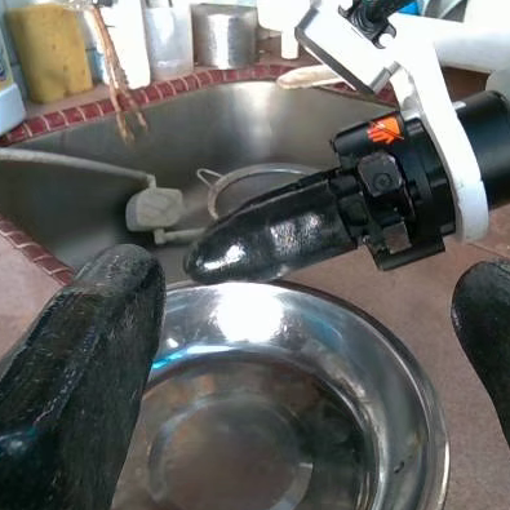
> Looking at this photo directly, which side of the picture is the yellow sponge on, right or left?
left
> For someone facing the lens head-on, which arm, left or right, could reach the yellow sponge without crossing their body?
right
